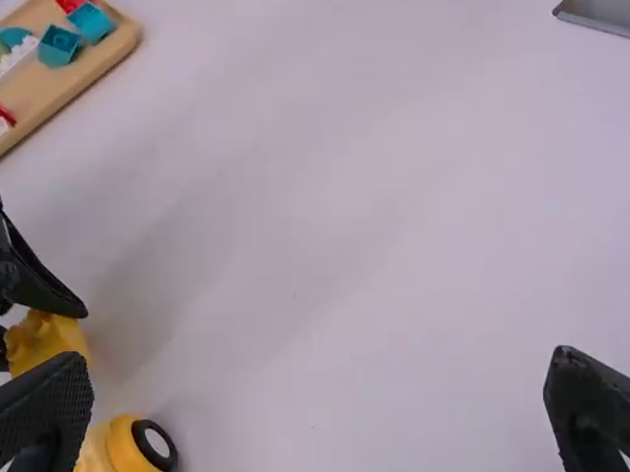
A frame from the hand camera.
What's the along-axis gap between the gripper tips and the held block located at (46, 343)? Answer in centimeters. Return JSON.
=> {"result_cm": 12.1}
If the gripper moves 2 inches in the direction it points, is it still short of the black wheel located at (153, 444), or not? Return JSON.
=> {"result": true}
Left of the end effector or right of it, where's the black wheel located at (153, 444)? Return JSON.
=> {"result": "left"}
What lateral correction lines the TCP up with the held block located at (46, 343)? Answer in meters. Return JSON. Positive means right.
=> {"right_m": -0.143}
